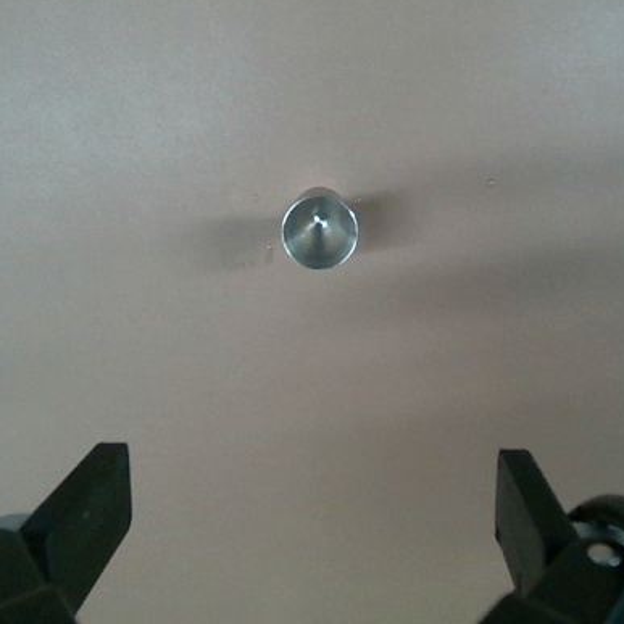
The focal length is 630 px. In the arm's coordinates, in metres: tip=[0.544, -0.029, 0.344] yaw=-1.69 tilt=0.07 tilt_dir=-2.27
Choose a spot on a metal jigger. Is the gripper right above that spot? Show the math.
Metal jigger: pixel (321, 224)
Going straight down, the gripper lands at: (315, 266)
Gap right in the picture ≈ 0.005 m
Gap up in the picture ≈ 0.044 m
Picture right, in the arm's axes = (cos(yaw), sin(yaw)) = (cos(-1.69), sin(-1.69)) = (-0.119, -0.993)
Picture up, in the arm's axes = (-sin(yaw), cos(yaw)) = (0.993, -0.119)
Move = gap right · picture right + gap up · picture up = 0.005 · (-0.119, -0.993) + 0.044 · (0.993, -0.119) = (0.043, -0.010) m
New position = tip + move = (0.544, -0.029) + (0.043, -0.010) = (0.587, -0.039) m
Distance to move = √(0.043² + (-0.010)²) = 0.044 m
Lined up (within 0.02 m)? 0.044 ≥ 0.02, so no
